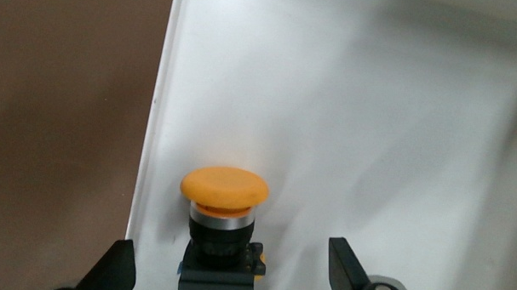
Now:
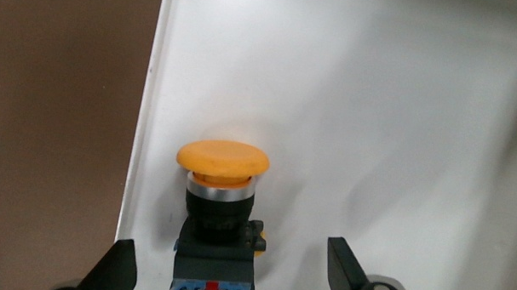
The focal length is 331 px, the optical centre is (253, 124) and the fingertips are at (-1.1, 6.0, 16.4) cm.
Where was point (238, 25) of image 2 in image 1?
[237, 56]
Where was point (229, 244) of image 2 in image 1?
[230, 269]
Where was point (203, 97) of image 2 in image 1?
[205, 125]
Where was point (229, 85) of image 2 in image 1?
[230, 113]
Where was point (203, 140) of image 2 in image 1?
[205, 167]
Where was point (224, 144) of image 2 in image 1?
[225, 171]
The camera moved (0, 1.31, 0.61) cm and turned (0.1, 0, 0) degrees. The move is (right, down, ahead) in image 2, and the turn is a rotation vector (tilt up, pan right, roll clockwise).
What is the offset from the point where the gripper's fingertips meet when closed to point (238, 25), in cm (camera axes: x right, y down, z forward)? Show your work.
Same point in image 1: (237, 56)
Lens distortion: small
Corrected for the turn = (237, 56) rotated by (-0.1, 0, 0) degrees = (237, 57)
Parallax in y = 57 − 25 = 32 px
Pixels from centre = 57 − 124 = -67 px
Depth = (focal length × move down − pixels from centre × move ahead) ÷ parallax = (331 × 1.31 − (-67) × 0.61) ÷ 32 = (433.61 − (-40.87)) ÷ 32 = 474.48 ÷ 32 = 14.8 cm
Right of the camera = (x − centre x) × depth ÷ focal length = (238 − 253) × 14.8 ÷ 331 = -0.7 cm
Down from the camera = (y − centre y) × depth ÷ focal length = (25 − 124) × 14.8 ÷ 331 = -4.4 cm
Offset = (right, down, depth) − fingertips = (-0.7, -4.4, 14.8) − (-1.1, 6.0, 16.4) = (0.4, -10.4, -1.6) cm
Would the fingertips close on that exact spot? no
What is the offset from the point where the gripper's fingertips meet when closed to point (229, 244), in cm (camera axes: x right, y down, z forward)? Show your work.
Same point in image 1: (230, 269)
Lens distortion: small
Corrected for the turn = (230, 269) rotated by (-0.1, 0, 0) degrees = (230, 270)
Parallax in y = 270 − 244 = 26 px
Pixels from centre = 270 − 124 = 146 px
Depth = (focal length × move down − pixels from centre × move ahead) ÷ parallax = (331 × 1.31 − 146 × 0.61) ÷ 26 = (433.61 − 89.06) ÷ 26 = 344.55 ÷ 26 = 13.3 cm
Right of the camera = (x − centre x) × depth ÷ focal length = (229 − 253) × 13.3 ÷ 331 = -1.0 cm
Down from the camera = (y − centre y) × depth ÷ focal length = (244 − 124) × 13.3 ÷ 331 = 4.8 cm
Offset = (right, down, depth) − fingertips = (-1.0, 4.8, 13.3) − (-1.1, 6.0, 16.4) = (0.1, -1.2, -3.1) cm
Would the fingertips close on that exact spot? maybe
